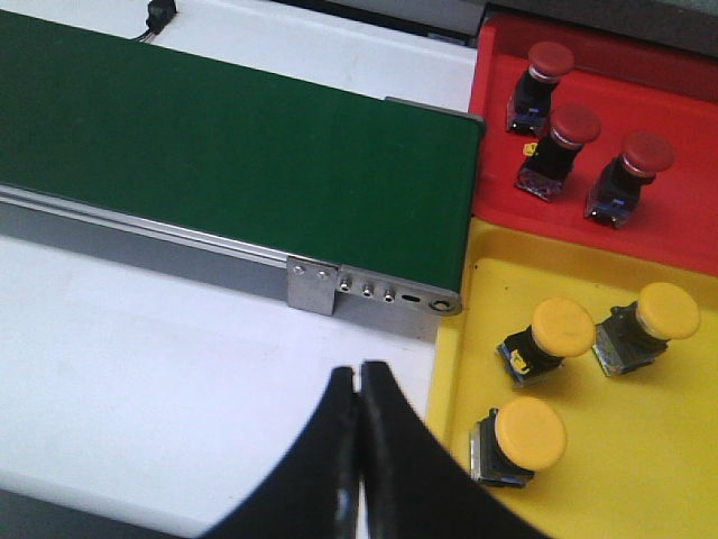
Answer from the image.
Input: Tell me: does a rightward step of the gripper take it toward the yellow button at pixel [530, 429]? Yes or no?
Output: yes
Input: Given the yellow button at pixel [530, 429], is the red button at pixel [550, 56] down or up from it in the picture?
Output: up
Input: What horizontal direction in the frame should the yellow tray at pixel [636, 472] be shifted so that it lines up with the gripper?
Output: left
Input: If a person carried the yellow button at pixel [530, 429] to the red button at pixel [550, 56], would they be moving it farther from the camera or closer to the camera?
Output: farther
Input: Are my jaws positioned on the right of the red button at pixel [550, 56]? Yes or no?
Output: no
Input: As the frame is displayed, does the red button at pixel [550, 56] sit down or up from the yellow tray at pixel [636, 472]?
Output: up
